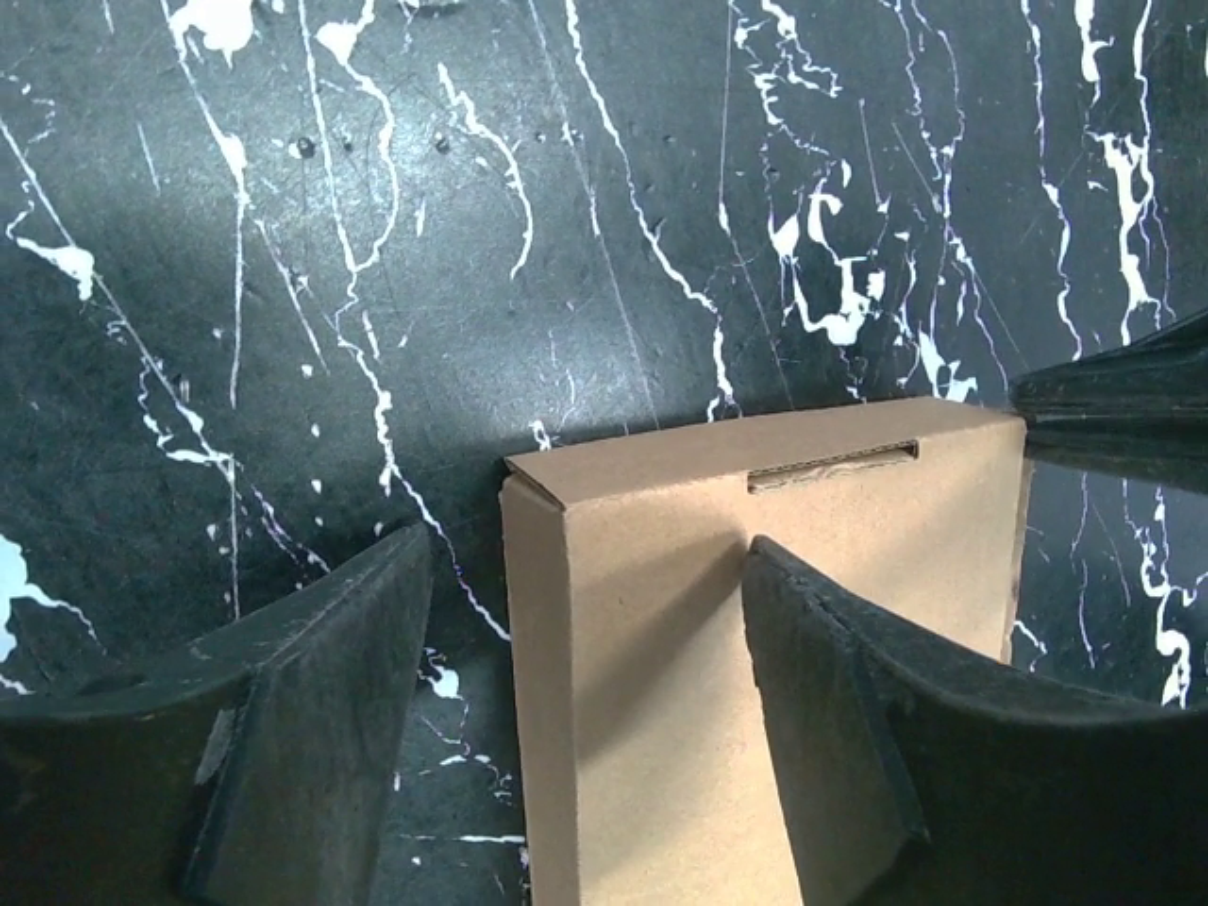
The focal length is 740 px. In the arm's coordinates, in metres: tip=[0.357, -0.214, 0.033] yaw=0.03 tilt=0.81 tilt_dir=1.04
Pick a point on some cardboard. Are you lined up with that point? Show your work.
Cardboard: pixel (652, 806)
Spot straight below the gripper: (581, 552)
Offset right in the image ~ 0.008 m
Offset up in the image ~ -0.051 m
Image right, in the arm's axes = (cos(yaw), sin(yaw)) = (cos(0.03), sin(0.03)) = (1.000, 0.030)
Image up, in the arm's axes = (-sin(yaw), cos(yaw)) = (-0.030, 1.000)
Move = offset right * image right + offset up * image up = 0.008 * (1.000, 0.030) + (-0.051) * (-0.030, 1.000) = (0.010, -0.051) m
New position = tip + move = (0.357, -0.214) + (0.010, -0.051) = (0.367, -0.265) m
Length of the move = sqrt(0.010**2 + (-0.051)**2) = 0.052 m
Lined up (within 0.02 m)? 0.052 >= 0.02, so no
